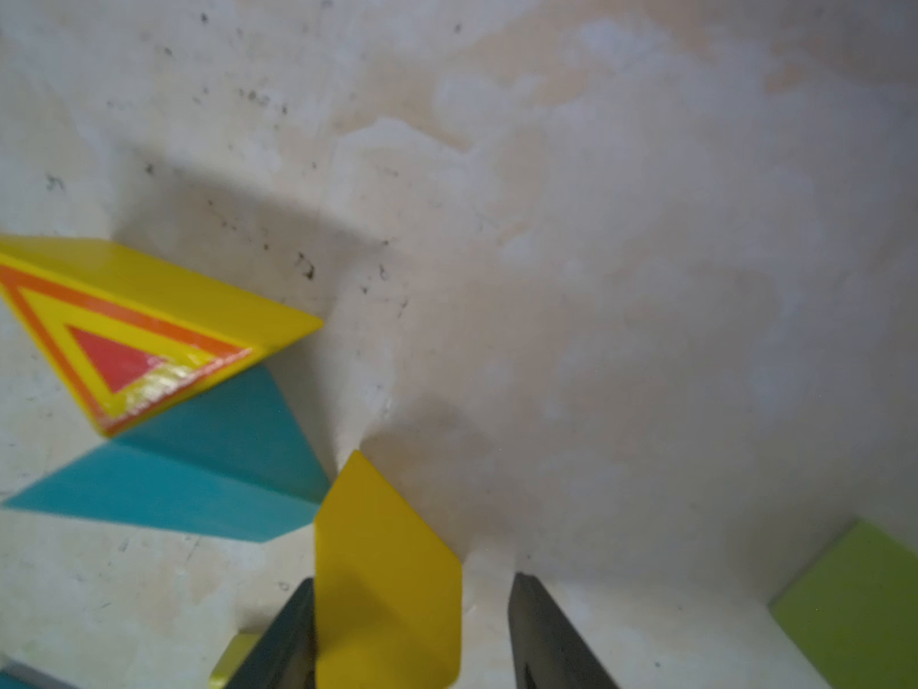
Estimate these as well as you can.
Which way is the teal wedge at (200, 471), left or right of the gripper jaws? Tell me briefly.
Left, I think.
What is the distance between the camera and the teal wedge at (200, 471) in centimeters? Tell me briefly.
Its depth is about 7.0 cm.
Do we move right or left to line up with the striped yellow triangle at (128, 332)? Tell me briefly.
That's left.
